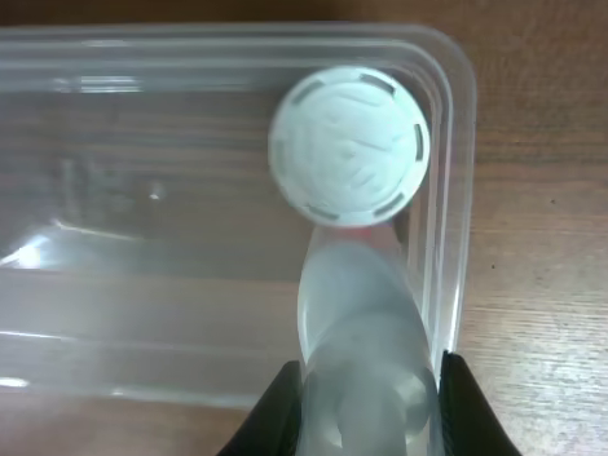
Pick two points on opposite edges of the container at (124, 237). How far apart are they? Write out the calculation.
Actual size ≈ 23.6 cm
Edge pixels: (206, 26), (206, 403)
Size in the image = 403 - 26 = 377 px
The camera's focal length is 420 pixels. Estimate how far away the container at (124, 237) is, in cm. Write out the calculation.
Distance = focal length * actual size / size in the image = 420 * 23.6 / 377 = 26.3 cm
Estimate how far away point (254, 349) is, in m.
0.270
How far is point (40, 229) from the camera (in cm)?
26.5
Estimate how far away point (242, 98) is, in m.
0.231
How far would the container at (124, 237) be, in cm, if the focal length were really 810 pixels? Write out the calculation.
Distance = focal length * actual size / size in the image = 810 * 23.6 / 377 = 50.7 cm
